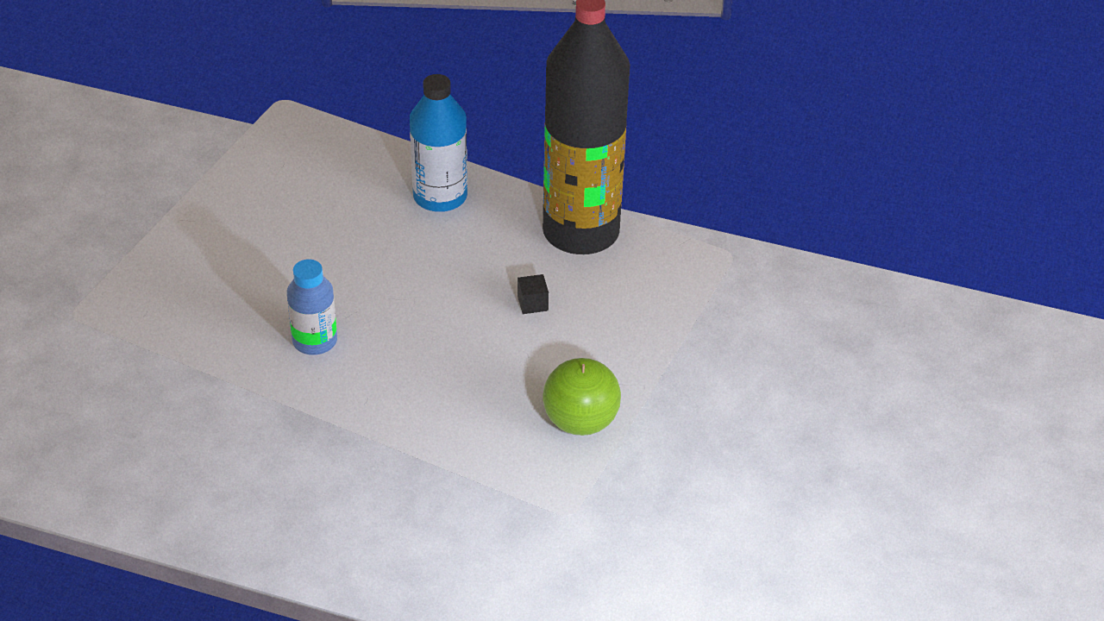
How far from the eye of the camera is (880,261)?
3.35 metres

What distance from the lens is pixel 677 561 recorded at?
69.42 inches

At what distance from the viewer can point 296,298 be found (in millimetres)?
1895

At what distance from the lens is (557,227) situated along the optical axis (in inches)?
80.56

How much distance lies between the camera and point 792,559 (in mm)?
1768

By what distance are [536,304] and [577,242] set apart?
10.3cm

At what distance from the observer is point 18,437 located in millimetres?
1857

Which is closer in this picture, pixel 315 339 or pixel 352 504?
pixel 352 504

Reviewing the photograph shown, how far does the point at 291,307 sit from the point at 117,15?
212.2 centimetres

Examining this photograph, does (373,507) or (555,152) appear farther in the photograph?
(555,152)

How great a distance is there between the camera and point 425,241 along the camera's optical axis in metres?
2.07

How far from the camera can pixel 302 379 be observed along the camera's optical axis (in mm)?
1921

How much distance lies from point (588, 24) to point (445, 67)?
6.194 ft

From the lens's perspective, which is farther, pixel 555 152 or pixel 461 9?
pixel 461 9

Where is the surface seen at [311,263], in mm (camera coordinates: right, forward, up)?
(-247, 1895, 48)

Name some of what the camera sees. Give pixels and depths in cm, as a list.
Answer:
- block [533, 294]: 197.6 cm

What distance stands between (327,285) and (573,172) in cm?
29.4

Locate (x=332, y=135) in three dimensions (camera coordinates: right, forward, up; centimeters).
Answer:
(-26.2, 220.0, 20.9)
